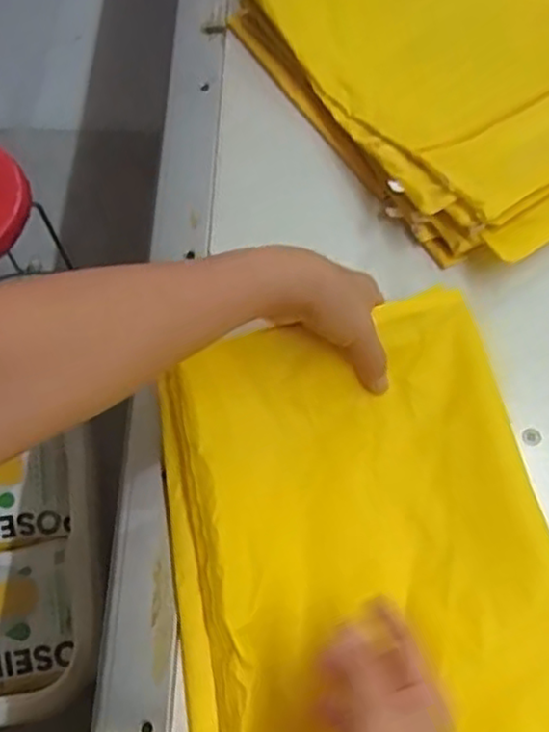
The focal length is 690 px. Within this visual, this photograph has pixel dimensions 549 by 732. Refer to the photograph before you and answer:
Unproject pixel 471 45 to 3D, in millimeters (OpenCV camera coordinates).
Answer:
(177, -284, 666)

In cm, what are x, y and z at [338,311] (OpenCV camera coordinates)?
(4.0, -3.2, 44.2)

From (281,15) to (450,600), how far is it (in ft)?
1.743

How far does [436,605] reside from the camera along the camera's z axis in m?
0.435

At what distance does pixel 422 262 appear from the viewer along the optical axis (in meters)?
0.583

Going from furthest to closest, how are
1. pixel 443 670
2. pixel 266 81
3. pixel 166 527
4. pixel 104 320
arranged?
pixel 266 81
pixel 166 527
pixel 443 670
pixel 104 320

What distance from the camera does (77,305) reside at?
0.335m

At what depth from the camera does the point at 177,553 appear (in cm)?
46.3

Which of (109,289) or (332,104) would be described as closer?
(109,289)

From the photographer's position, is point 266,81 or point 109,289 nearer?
point 109,289

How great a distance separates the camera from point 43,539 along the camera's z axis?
1151mm

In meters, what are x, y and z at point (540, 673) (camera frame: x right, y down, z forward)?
(0.163, 0.189, 0.407)

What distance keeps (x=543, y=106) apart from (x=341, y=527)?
40.6cm

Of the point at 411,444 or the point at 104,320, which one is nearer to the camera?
the point at 104,320

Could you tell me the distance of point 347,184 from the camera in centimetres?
63.1

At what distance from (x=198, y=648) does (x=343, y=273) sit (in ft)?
0.867

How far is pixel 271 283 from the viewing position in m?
0.408

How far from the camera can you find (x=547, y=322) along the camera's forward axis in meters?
0.558

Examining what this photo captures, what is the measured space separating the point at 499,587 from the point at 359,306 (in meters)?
0.206

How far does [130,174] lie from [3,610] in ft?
3.473

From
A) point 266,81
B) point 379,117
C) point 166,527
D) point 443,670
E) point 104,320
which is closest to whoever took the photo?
point 104,320

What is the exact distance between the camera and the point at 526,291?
0.571 metres

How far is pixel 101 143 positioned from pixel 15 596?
3.513 feet
